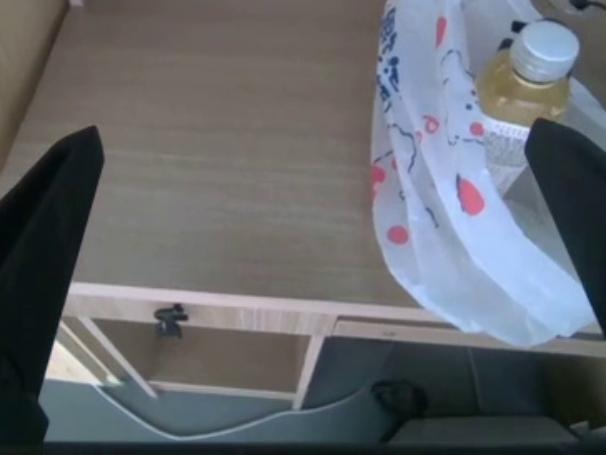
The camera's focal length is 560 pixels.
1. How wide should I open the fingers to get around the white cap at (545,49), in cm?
about 3.7 cm
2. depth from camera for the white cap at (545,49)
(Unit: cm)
about 33.9 cm
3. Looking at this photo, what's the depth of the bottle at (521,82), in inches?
about 14.1 in
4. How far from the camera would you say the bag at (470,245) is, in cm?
about 38.0 cm
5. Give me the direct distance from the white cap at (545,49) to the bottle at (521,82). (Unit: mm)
about 27 mm
